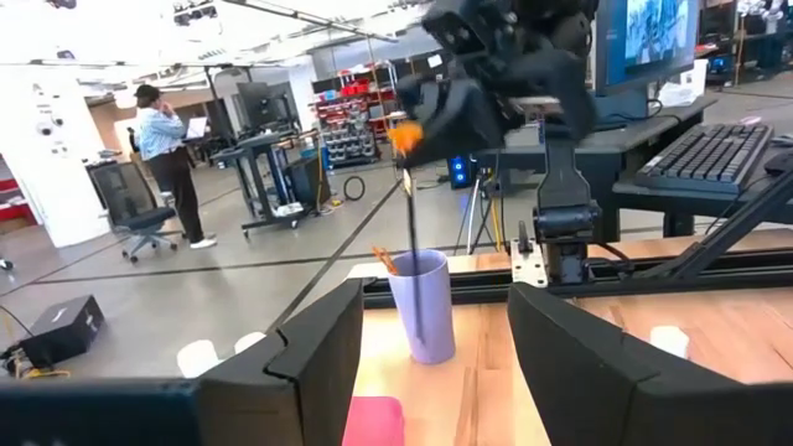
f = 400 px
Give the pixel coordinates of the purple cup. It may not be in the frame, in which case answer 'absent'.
x=423, y=304
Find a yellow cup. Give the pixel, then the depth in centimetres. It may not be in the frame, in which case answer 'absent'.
absent
